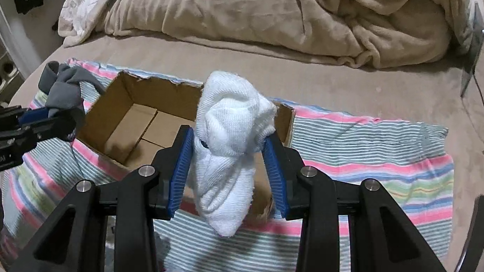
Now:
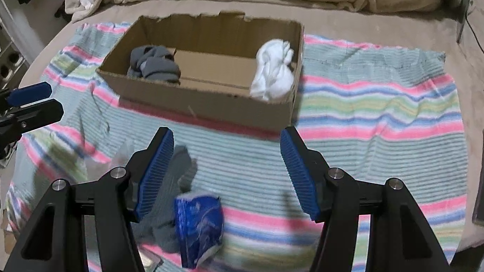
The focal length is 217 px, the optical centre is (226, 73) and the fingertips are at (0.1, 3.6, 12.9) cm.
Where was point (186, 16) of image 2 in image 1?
[167, 82]
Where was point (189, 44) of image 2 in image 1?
[171, 108]
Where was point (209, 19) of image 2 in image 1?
[191, 89]
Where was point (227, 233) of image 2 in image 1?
out of view
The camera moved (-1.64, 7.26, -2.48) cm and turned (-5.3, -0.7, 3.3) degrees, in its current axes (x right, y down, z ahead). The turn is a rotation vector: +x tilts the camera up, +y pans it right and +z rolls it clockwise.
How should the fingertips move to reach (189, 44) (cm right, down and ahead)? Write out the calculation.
In image 1: (171, 108)
Lens distortion: small
Corrected for the turn = (171, 108) rotated by (5.3, 0.7, -3.3) degrees = (176, 91)
Parallax in y = 91 - 44 = 47 px
Pixels from centre = 91 - 73 = 18 px
Depth = (focal length * move down - pixels from centre * move ahead) / parallax = (217 * 7.26 - 18 * (-2.48)) / 47 = (1575.42 - (-44.64)) / 47 = 1620.06 / 47 = 34.5 cm
Right of the camera = (x - centre x) * depth / focal length = (189 - 226) * 34.5 / 217 = -5.9 cm
Down from the camera = (y - centre y) * depth / focal length = (44 - 73) * 34.5 / 217 = -4.6 cm
From the fingertips = (right, down, depth) - fingertips = (-5.9, -4.6, 34.5) - (0.1, 3.6, 12.9) = (-6.0, -8.2, 21.6) cm
Would the fingertips close on that exact spot? no
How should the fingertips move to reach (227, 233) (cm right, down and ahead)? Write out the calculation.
In image 1: out of view, so can't triangulate
Estimated depth: about 17.9 cm
Right of the camera: about 0.1 cm
Down from the camera: about 16.4 cm
From the fingertips = (right, down, depth) - fingertips = (0.1, 16.4, 17.9) - (0.1, 3.6, 12.9) = (0.0, 12.8, 5.0) cm
Would the fingertips close on that exact spot? no
